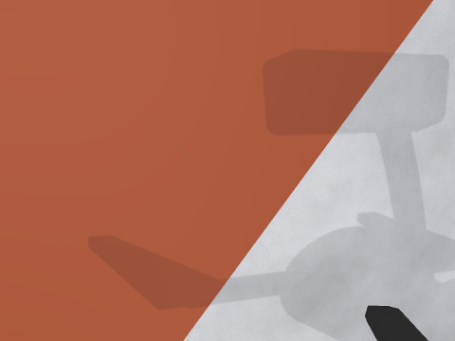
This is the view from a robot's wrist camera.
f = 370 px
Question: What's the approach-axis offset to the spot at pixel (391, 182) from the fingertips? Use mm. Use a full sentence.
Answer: Measured along the approach axis, the fingertips are short of the spot at pixel (391, 182) by 101 mm.

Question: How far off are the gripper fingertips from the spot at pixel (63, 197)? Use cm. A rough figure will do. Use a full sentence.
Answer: The separation between the fingertips and the spot at pixel (63, 197) measures 7 cm.

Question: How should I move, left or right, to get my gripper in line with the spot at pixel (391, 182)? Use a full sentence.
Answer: From the hand's current position, the spot at pixel (391, 182) is to the right.

